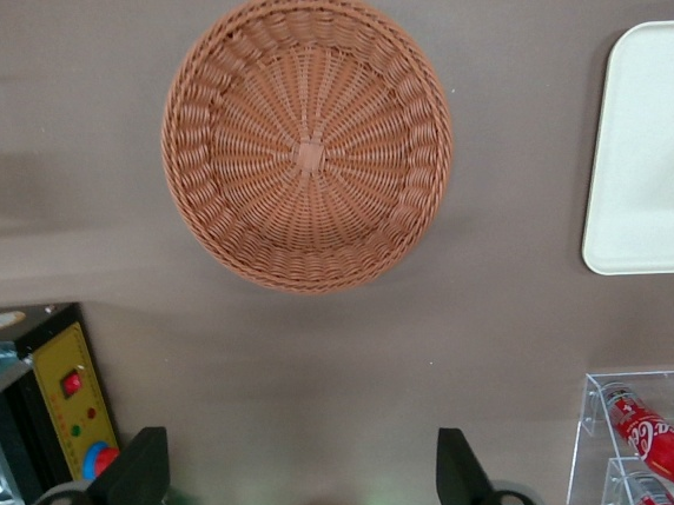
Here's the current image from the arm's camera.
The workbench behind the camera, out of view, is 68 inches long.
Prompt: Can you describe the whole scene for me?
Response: A woven basket and part of a white tray lie on a grey surface. A black and yellow box with buttons is at the left edge, and a clear holder with red bottles is at the lower right. Two black gripper fingers show along the bottom edge.

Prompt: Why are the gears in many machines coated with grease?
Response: Grease reduces friction and wear where the gear teeth rub together.

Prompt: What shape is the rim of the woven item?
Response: Round

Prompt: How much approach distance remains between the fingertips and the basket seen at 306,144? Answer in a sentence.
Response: The approach depth from the fingertips to the basket seen at 306,144 is about 36.5 centimetres.

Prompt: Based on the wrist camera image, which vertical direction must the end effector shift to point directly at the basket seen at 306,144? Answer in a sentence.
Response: Going by the hand-eye camera, the hand must shift toward the basket seen at 306,144 up.

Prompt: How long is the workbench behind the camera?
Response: 68 inches

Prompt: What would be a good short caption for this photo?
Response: Woven basket on a grey surface

